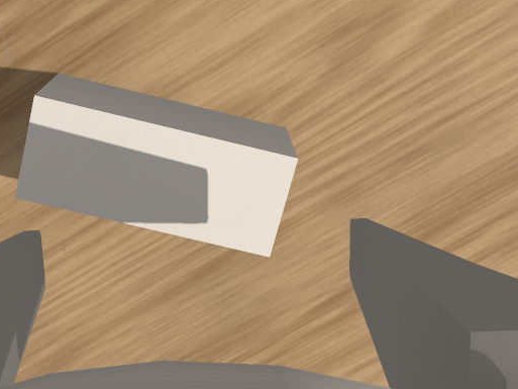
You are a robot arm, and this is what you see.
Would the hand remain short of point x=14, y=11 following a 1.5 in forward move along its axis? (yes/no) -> yes
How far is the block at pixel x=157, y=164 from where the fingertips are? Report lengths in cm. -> The gap is 3 cm.
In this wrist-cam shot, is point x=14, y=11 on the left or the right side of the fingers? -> Left for point x=14, y=11.
